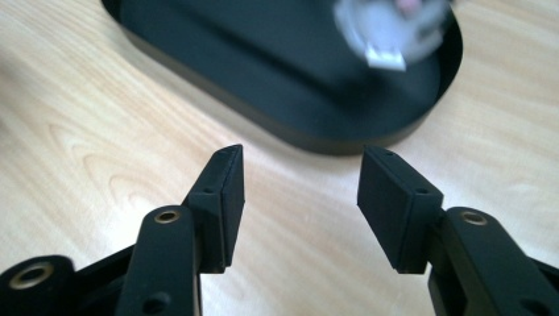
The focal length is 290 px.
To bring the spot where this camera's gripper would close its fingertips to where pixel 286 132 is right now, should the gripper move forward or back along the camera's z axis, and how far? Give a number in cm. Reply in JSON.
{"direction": "forward", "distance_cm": 7.0}

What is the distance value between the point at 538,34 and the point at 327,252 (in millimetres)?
229

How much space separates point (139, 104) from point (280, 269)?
163mm

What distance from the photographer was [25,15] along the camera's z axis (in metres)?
0.272

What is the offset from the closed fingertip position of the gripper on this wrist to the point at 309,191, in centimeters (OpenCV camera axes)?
(1.1, 1.6, 7.6)

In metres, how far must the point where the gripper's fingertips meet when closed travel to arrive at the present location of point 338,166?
0.086

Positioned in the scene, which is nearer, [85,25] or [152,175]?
[152,175]

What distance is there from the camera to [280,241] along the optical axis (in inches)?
7.02

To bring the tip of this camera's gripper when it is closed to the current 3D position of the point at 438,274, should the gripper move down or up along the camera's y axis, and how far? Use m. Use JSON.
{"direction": "down", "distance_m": 0.022}

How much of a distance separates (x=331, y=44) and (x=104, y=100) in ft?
0.611

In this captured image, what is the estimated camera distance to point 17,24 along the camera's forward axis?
268 mm

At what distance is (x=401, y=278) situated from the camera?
0.165 m

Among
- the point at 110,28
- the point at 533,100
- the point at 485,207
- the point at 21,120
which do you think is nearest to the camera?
the point at 485,207

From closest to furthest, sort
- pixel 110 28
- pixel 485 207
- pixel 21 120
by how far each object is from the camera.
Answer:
1. pixel 485 207
2. pixel 21 120
3. pixel 110 28

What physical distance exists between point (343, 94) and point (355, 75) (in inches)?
0.73

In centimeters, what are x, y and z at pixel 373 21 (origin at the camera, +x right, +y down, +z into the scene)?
(4.6, -6.6, 13.7)

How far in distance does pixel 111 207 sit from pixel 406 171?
19.1 centimetres

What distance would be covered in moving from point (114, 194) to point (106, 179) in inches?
0.53

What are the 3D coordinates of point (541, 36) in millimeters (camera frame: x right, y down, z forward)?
(198, -92, 216)

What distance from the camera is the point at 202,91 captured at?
0.221 meters

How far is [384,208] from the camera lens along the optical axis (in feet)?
0.282

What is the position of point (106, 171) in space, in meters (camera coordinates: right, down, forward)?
(-0.124, 0.010, 0.205)

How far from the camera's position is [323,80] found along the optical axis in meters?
0.214

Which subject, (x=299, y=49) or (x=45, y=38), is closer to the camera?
(x=299, y=49)

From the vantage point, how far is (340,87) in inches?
8.32

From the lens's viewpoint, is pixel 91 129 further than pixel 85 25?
No

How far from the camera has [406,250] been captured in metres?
0.077
